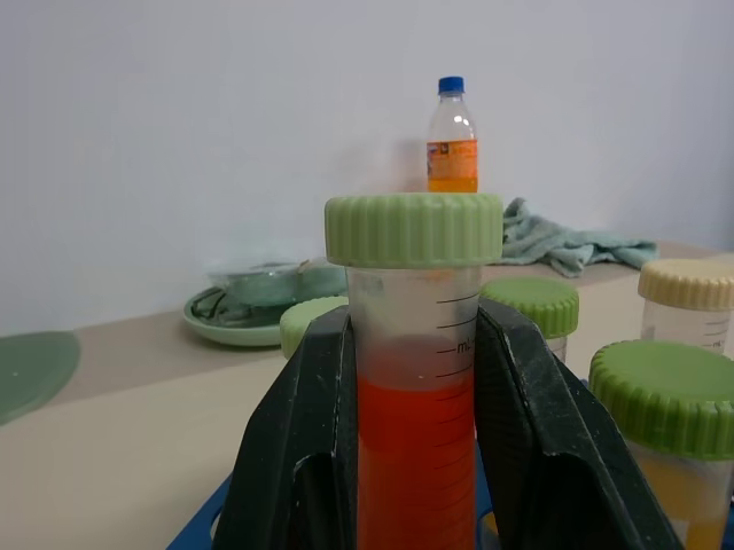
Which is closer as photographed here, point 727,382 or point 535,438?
point 535,438

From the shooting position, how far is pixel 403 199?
71 mm

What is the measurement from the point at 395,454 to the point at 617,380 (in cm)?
5.3

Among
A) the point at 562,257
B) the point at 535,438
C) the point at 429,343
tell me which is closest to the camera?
the point at 535,438

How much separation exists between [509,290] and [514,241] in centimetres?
53.1

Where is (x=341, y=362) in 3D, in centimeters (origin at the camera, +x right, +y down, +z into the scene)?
(-0.4, 1.4, 7.4)

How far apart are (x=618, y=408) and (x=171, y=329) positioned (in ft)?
1.524

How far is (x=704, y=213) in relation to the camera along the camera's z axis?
90.6 centimetres

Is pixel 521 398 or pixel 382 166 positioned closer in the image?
pixel 521 398

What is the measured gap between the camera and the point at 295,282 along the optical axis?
430mm

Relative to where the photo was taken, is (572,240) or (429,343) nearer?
(429,343)

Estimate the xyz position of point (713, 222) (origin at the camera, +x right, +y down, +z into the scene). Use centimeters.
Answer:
(72.1, -11.6, 92.5)

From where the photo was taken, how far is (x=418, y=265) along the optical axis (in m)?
0.072

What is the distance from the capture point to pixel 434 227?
7.1 cm

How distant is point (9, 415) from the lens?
0.327m

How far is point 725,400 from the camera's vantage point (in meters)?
0.087

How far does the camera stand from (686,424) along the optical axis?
88 mm

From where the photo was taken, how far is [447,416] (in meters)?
0.086

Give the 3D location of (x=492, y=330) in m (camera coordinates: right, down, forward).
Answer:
(0.022, 0.009, 0.079)

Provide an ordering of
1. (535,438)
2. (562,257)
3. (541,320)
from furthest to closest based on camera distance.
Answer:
(562,257) → (541,320) → (535,438)

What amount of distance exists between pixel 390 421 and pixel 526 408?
31mm
